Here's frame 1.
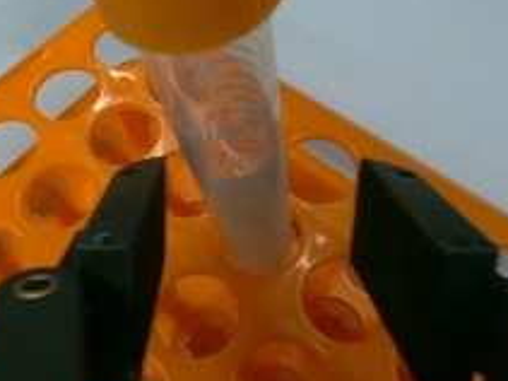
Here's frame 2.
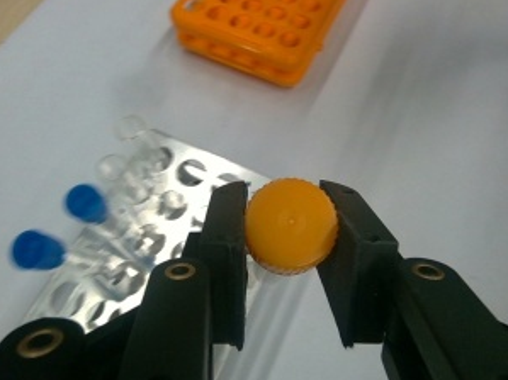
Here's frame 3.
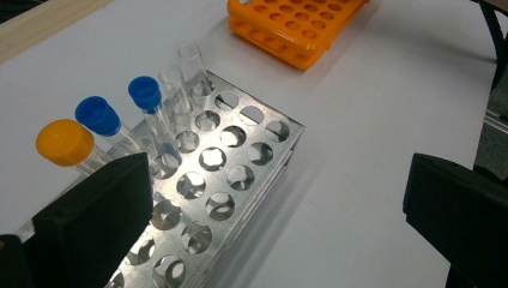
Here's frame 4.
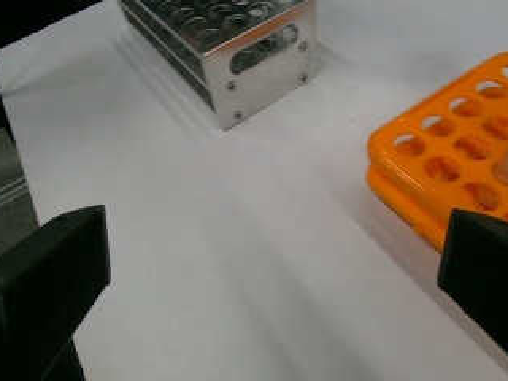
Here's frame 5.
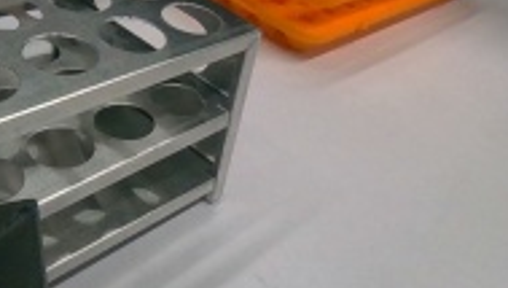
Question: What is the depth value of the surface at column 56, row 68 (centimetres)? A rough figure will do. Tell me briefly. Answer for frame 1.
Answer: Estimated at 14 cm.

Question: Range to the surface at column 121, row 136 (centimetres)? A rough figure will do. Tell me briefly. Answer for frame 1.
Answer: 13 cm or so.

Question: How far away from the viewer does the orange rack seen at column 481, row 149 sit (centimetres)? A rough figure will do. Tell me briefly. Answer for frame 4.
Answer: Looks like 19 cm.

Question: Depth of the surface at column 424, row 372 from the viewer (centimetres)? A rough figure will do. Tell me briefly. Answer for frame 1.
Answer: Close to 7 cm.

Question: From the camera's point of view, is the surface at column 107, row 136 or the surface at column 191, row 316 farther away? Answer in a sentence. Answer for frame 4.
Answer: The surface at column 107, row 136, it's more distant.

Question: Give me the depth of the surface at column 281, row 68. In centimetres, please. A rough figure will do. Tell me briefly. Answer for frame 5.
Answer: Somewhere near 32 cm.

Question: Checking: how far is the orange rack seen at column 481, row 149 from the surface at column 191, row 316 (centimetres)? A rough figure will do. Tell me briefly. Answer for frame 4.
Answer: ~19 cm

